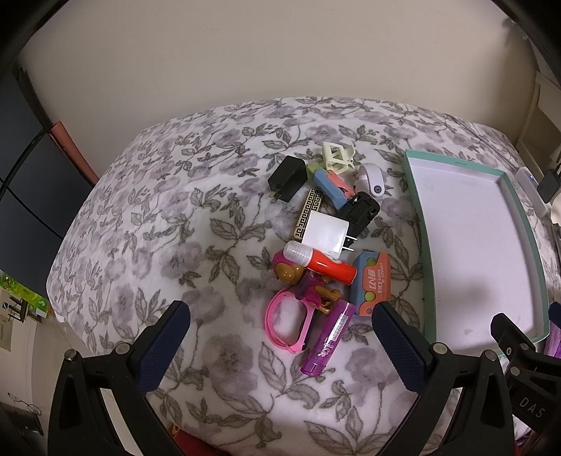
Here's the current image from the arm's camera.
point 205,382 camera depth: 18.8 cm
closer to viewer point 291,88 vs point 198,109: point 291,88
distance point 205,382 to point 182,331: 14.7 cm
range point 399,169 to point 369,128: 12.1 cm
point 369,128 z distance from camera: 34.8 cm
